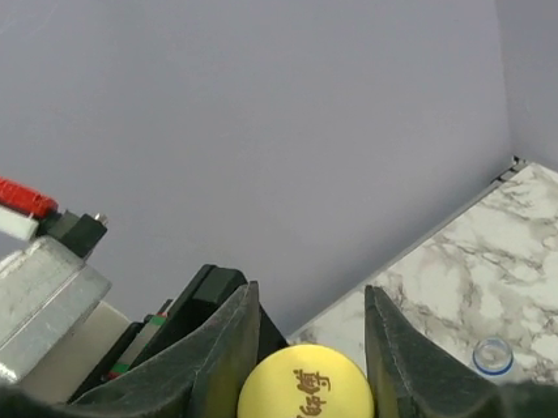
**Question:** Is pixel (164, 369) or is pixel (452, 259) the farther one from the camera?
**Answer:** pixel (452, 259)

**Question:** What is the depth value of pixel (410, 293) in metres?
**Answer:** 0.729

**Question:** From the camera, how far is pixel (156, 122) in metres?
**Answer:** 0.574

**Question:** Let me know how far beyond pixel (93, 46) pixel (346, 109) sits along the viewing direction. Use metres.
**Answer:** 0.160

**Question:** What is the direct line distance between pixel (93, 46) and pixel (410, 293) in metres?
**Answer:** 0.508

